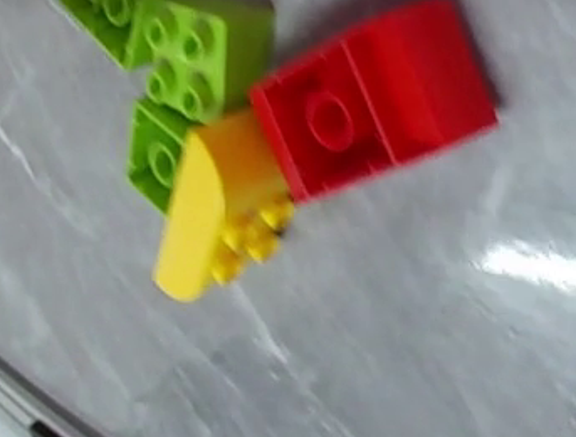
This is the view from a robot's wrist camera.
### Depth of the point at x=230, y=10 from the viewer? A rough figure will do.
roughly 19cm

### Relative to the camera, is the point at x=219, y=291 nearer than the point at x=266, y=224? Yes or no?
no

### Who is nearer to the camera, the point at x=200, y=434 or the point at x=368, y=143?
the point at x=368, y=143

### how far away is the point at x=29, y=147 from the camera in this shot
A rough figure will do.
roughly 34cm

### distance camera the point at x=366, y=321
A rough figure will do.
roughly 21cm

